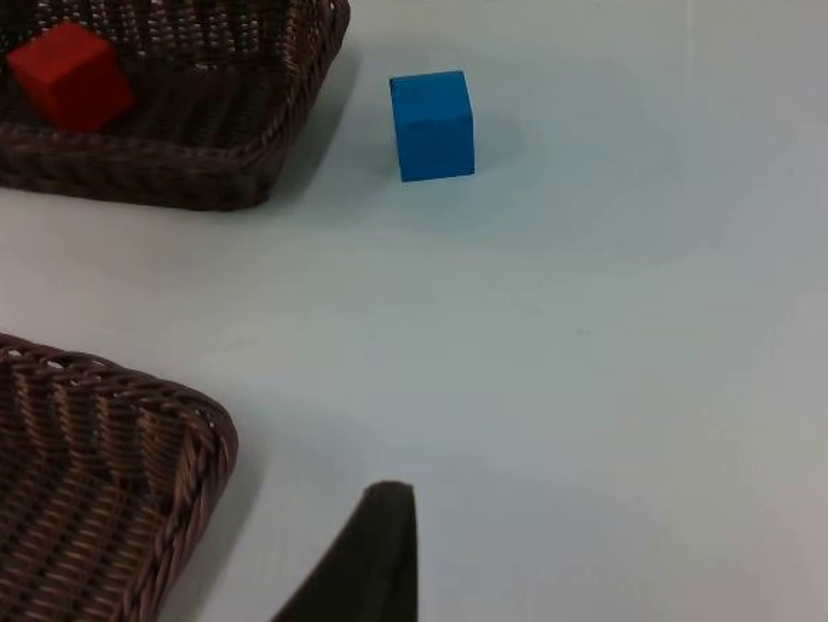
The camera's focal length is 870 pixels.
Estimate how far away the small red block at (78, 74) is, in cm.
58.6
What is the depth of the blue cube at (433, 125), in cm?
55.7
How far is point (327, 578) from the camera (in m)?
0.09
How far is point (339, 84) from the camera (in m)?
0.65
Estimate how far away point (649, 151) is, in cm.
59.0
